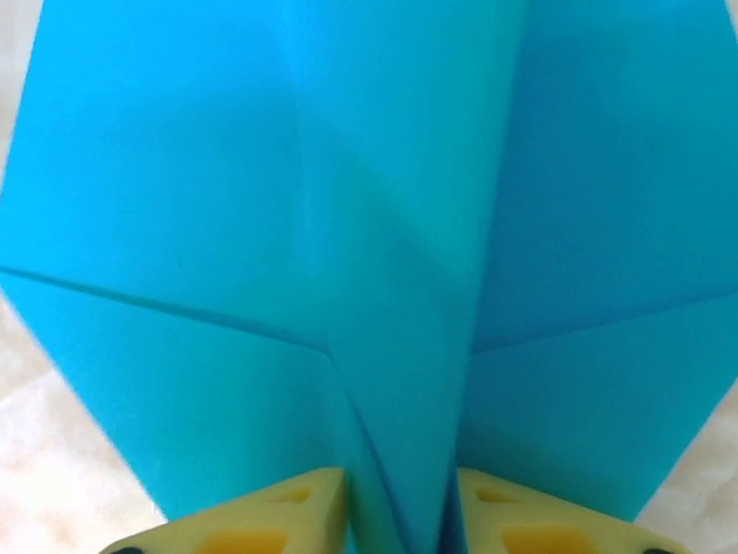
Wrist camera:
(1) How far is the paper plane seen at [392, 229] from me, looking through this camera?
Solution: about 8.9 centimetres
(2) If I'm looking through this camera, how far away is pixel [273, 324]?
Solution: about 9.5 centimetres
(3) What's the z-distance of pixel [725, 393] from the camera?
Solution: about 8.9 centimetres
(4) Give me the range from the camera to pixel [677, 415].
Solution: about 8.9 centimetres
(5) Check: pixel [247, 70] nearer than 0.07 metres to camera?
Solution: no
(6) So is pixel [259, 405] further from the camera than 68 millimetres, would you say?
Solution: yes
